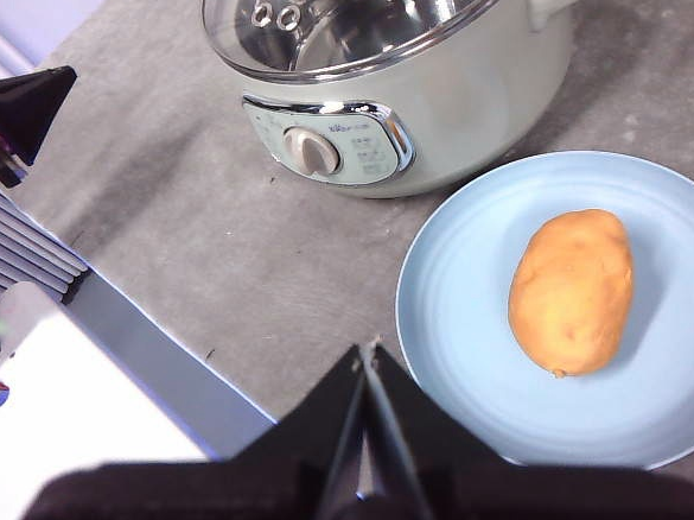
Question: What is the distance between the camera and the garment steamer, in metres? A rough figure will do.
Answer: No garment steamer in view.

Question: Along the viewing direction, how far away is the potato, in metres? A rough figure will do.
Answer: 0.27

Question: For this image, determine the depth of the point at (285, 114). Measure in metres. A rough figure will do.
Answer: 0.33

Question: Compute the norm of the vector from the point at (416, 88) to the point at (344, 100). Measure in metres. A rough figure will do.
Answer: 0.04

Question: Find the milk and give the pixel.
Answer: Can't see any milk.

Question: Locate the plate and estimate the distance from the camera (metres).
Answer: (464, 316), 0.34 m

